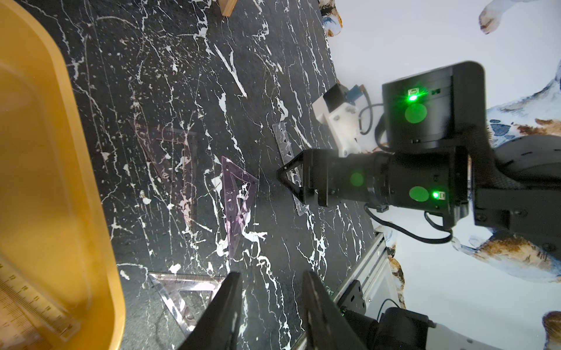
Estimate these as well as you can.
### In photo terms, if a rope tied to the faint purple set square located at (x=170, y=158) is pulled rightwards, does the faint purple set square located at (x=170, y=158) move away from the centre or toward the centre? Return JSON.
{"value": "toward the centre"}

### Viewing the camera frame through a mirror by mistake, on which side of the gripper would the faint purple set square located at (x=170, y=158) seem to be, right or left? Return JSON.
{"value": "right"}

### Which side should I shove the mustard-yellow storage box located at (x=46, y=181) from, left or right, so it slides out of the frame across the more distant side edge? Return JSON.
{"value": "left"}

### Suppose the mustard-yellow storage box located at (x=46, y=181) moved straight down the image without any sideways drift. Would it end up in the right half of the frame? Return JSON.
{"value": "no"}

